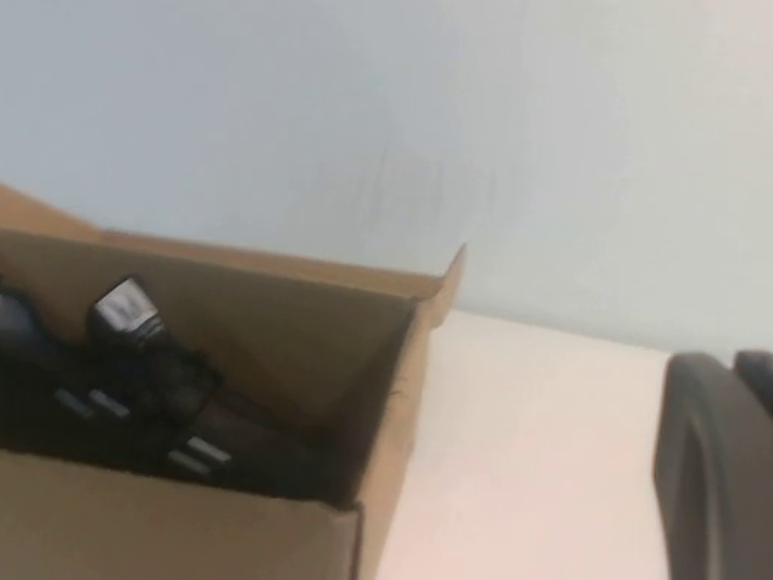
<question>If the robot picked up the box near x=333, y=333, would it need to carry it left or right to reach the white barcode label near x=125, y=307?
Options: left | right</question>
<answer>left</answer>
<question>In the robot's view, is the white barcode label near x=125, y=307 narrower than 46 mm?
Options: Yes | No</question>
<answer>Yes</answer>
